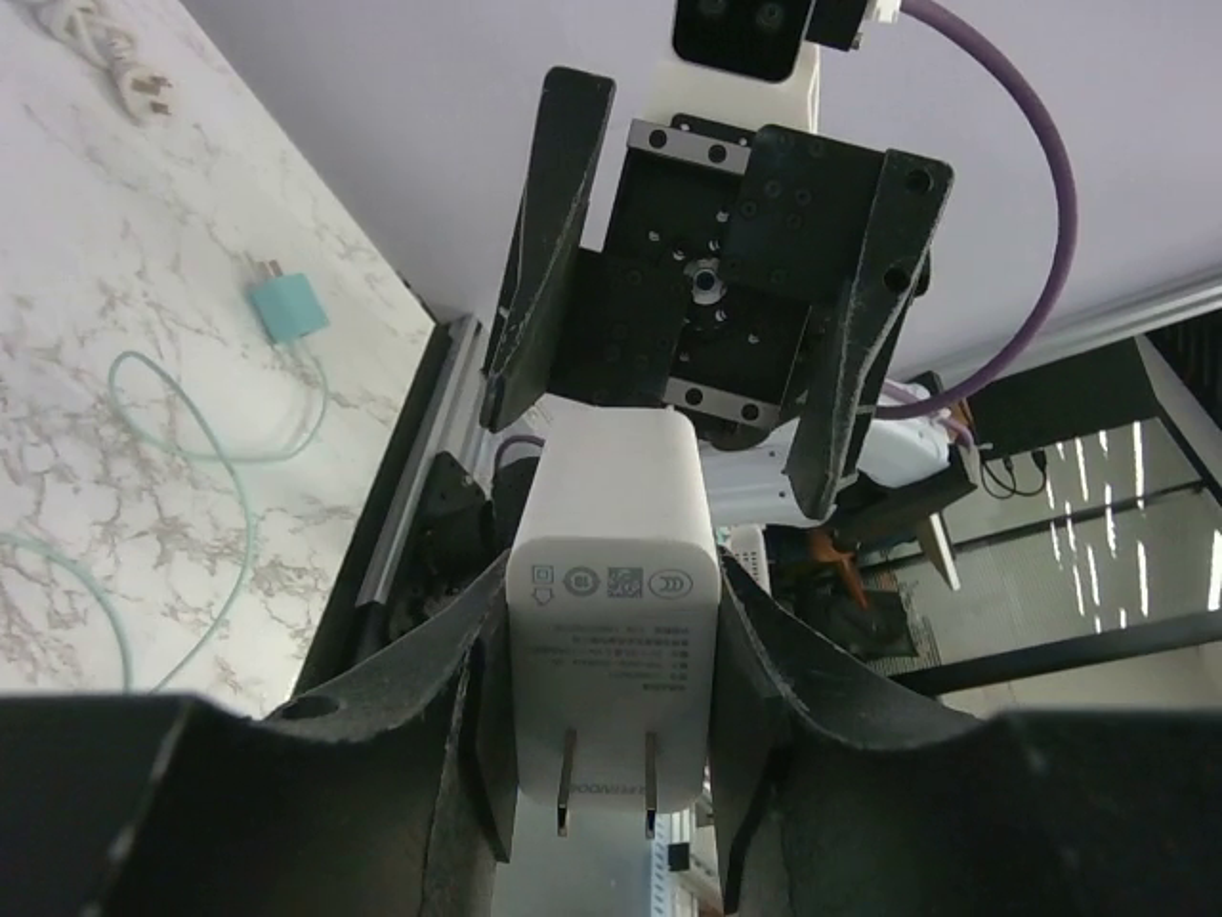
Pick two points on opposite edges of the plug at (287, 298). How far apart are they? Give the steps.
Real size ≈ 4.1 cm
Edge pixels: (258, 313), (311, 287)
Apparent size = √((311 − 258)² + (313 − 287)²) = 59 px
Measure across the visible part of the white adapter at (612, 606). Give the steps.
Real size ≈ 7.9 cm
Edge pixels: (612, 409), (612, 807)
Apparent size = 807 − 409 = 398 px
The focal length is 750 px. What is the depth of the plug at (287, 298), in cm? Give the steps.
Depth = focal length × real size / apparent size = 750 × 4.1 / 59 = 52.1 cm
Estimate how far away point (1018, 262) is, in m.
0.761
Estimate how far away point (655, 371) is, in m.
0.248
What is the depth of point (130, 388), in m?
0.421
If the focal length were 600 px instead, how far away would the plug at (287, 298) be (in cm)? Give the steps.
Depth = focal length × real size / apparent size = 600 × 4.1 / 59 = 41.7 cm
